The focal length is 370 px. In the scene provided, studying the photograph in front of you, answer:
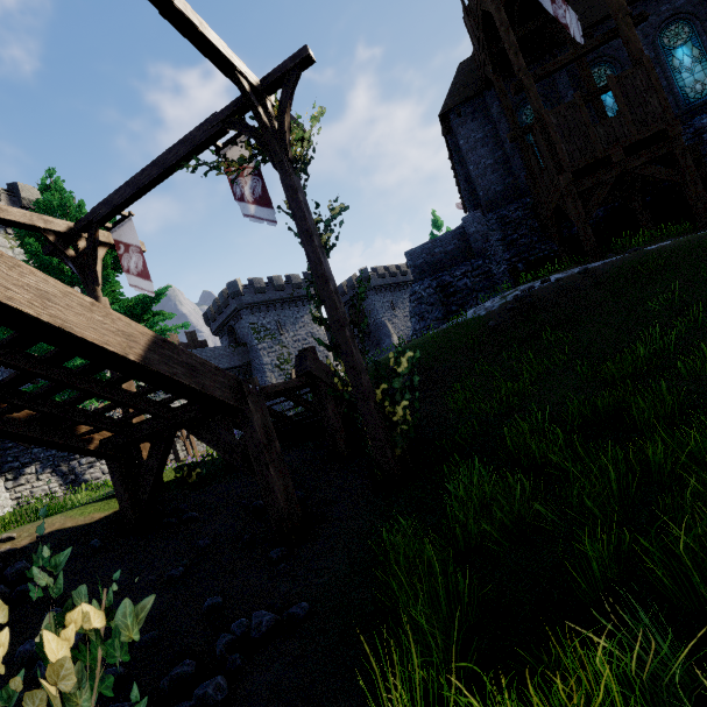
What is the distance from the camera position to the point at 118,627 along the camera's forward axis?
1131 mm

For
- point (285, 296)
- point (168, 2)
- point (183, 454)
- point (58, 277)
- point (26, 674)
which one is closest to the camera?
point (26, 674)

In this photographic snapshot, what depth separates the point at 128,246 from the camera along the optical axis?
30.2 ft

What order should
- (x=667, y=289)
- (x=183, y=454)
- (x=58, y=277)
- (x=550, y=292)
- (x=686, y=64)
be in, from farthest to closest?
(x=183, y=454) > (x=686, y=64) > (x=58, y=277) > (x=550, y=292) > (x=667, y=289)

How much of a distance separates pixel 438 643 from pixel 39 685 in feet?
12.8

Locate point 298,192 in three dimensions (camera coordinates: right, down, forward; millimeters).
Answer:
(-992, -2907, 6791)

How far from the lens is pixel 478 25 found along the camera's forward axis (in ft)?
51.5

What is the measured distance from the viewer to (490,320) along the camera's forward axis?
10.9m

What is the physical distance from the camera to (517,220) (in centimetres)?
1877

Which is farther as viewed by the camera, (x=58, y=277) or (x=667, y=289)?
(x=58, y=277)

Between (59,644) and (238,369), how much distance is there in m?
41.6

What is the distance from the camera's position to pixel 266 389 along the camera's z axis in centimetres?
665

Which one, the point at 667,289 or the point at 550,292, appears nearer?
the point at 667,289

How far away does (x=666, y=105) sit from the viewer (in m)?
11.4

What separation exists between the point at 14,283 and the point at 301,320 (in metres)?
42.8

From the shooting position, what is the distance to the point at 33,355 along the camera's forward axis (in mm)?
4334

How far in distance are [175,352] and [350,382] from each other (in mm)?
2921

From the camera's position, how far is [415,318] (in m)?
19.6

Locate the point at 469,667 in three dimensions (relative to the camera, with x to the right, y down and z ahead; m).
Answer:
(0.77, 2.07, 2.43)

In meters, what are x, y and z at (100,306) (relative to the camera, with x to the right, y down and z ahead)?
(-2.79, -0.51, 4.07)

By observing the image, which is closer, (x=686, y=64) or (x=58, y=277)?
(x=58, y=277)

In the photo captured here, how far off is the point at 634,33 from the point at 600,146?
10.9 feet

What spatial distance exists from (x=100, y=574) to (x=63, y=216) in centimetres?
1095
